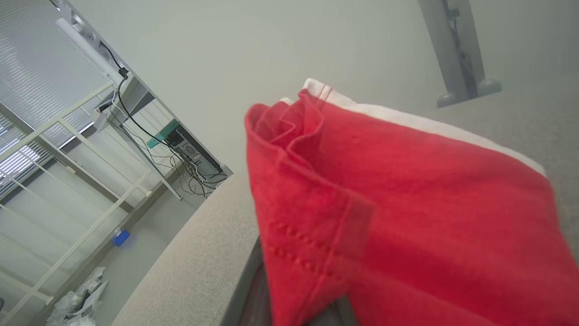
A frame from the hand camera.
### Would you say point (x=348, y=75) sits under 300 millimeters away from the camera? Yes or no?
No.

### Can you tell how far point (x=367, y=89) is from the camera in millimetres? Digits only.
623

### Point (x=163, y=77) vs point (x=42, y=288): is the first one nearer the camera? Yes or no?
Yes.

### Next: point (x=56, y=74) or point (x=103, y=53), which is closer to the camera?
point (x=103, y=53)

### Based on this photo, what's the distance between point (x=56, y=74) and point (x=367, y=89) in millimetres? Digits only.
2352

### What depth would a depth sensor at the camera report for point (x=201, y=150) in millimetres? Digits only.
1649

